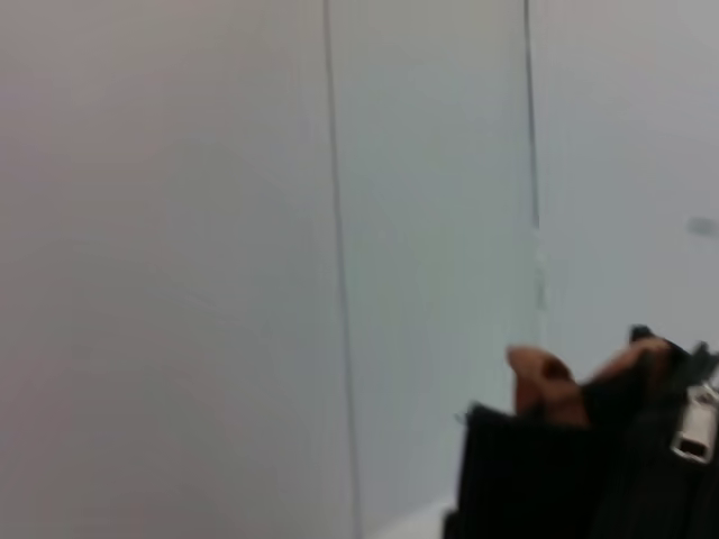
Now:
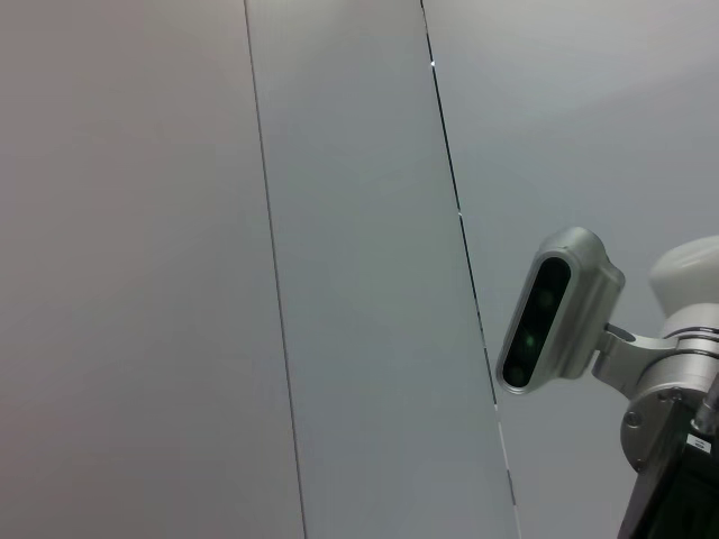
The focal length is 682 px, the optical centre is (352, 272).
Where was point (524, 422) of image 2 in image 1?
[557, 226]
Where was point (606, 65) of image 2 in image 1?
out of view
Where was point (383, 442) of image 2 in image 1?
[418, 225]
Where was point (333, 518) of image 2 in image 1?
[363, 286]
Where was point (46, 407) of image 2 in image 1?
[88, 129]
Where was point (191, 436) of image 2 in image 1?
[232, 185]
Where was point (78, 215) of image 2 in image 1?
out of view
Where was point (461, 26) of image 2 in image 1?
out of view
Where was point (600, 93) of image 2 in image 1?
out of view
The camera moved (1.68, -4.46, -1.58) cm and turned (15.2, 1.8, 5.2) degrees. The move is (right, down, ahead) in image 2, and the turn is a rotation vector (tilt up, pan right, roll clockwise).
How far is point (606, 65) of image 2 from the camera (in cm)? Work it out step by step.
Same point in image 1: out of view, so can't triangulate
Estimated depth ≈ 86.9 cm
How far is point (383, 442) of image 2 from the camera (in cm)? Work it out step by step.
Same point in image 1: (418, 225)
Lens distortion: small
Corrected for the turn = (418, 225) rotated by (-15.2, -1.8, -5.2) degrees = (401, 402)
Shift in y = 402 − 442 = -40 px
Pixels from centre = 402 − 272 = 130 px
Depth = (focal length × move down − pixels from centre × move ahead) ÷ shift = (682 × (-4.46) − 130 × (-1.58)) ÷ (-40) = (-3041.72 − (-205.4)) ÷ (-40) = -2836.32 ÷ (-40) = 70.9 cm
